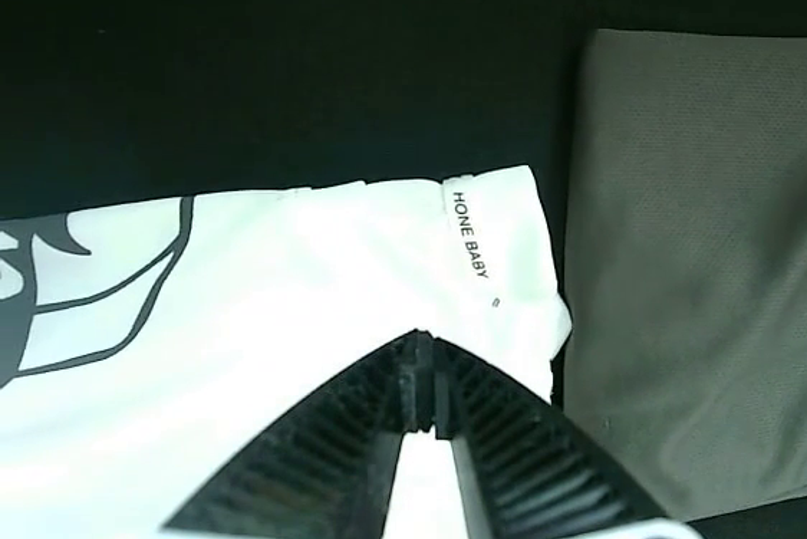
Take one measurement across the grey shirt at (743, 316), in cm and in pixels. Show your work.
Actual size ≈ 14.3 cm
Edge pixels: (743, 40), (743, 506)
Size in pixels = 506 - 40 = 466 px
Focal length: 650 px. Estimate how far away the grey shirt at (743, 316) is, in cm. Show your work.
Distance from the camera = focal length × actual size / size in pixels = 650 × 14.3 / 466 = 19.9 cm
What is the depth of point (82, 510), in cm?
21.0
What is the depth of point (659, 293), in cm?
19.3
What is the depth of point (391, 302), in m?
0.211
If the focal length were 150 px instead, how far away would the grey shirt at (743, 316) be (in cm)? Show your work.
Distance from the camera = focal length × actual size / size in pixels = 150 × 14.3 / 466 = 4.6 cm
